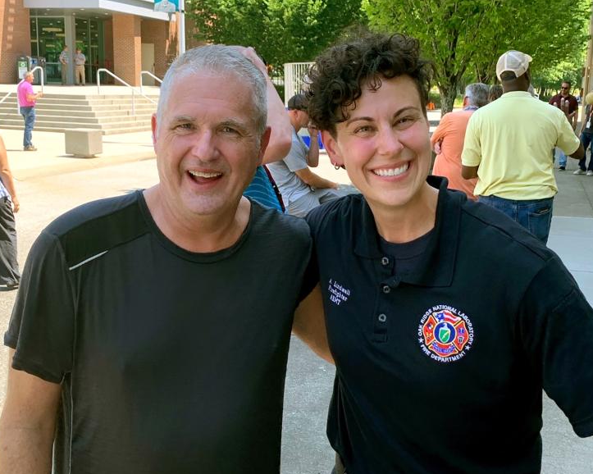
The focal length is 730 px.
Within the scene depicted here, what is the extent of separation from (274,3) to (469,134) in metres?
29.2

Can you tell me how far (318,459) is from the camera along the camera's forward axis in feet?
12.4

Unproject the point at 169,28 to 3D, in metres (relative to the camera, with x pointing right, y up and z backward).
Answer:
(-6.78, 11.13, -39.47)

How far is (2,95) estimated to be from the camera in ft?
88.5

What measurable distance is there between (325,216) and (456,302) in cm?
50

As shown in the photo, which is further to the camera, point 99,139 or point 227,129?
point 99,139

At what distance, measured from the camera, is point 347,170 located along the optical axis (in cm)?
190

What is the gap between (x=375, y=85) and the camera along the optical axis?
5.83 ft

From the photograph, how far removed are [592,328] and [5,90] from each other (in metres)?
30.1

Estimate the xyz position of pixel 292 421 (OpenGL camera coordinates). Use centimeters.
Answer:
(-2, -106, -423)

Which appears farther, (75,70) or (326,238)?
(75,70)

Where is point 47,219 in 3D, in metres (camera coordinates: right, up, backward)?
(-3.50, 0.25, -10.38)

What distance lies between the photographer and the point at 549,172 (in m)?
5.62

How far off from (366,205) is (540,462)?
75 cm

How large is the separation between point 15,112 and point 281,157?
958 inches

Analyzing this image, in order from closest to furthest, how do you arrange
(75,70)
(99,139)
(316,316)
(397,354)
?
(397,354) → (316,316) → (99,139) → (75,70)

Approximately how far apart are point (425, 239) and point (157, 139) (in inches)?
27.0

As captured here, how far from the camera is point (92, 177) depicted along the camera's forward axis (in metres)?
14.6

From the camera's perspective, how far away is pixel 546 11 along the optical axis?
10.9 metres

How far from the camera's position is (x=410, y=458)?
166 cm

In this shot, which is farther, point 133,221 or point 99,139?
point 99,139

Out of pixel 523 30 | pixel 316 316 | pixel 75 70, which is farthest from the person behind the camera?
pixel 75 70

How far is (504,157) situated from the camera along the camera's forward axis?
558 cm
